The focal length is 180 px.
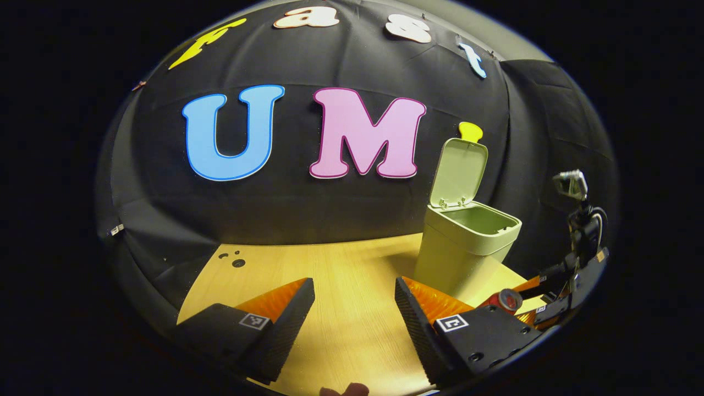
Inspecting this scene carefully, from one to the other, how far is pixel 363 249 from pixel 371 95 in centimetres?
60.3

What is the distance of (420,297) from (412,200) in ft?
1.896

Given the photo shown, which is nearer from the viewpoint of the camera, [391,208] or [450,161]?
[450,161]

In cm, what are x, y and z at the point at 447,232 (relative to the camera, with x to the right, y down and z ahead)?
(19.2, 7.2, 32.3)

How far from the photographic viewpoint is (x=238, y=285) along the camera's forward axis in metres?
0.407

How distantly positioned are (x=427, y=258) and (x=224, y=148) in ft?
2.072

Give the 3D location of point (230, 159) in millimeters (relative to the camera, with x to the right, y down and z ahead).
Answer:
(-338, -131, 382)

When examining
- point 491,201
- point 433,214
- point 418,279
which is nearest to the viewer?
point 433,214

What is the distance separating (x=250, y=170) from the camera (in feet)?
1.395

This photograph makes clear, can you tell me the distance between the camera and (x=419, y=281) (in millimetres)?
445

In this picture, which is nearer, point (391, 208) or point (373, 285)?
point (373, 285)

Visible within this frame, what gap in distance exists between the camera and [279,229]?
0.580 m

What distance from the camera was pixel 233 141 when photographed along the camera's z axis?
36.0 centimetres

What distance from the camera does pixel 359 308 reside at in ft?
1.251

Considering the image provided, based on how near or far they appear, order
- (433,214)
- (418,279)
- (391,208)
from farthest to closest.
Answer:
(391,208), (418,279), (433,214)

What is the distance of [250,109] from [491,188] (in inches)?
45.41

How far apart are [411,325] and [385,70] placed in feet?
2.018

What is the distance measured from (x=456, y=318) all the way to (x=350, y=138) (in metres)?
0.492

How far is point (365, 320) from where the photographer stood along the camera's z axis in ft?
1.117

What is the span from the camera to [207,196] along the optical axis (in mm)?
433

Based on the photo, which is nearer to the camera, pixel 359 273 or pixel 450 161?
pixel 450 161

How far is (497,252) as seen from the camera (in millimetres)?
259

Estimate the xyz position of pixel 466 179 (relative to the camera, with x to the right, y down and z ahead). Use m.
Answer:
(0.311, -0.071, 0.413)
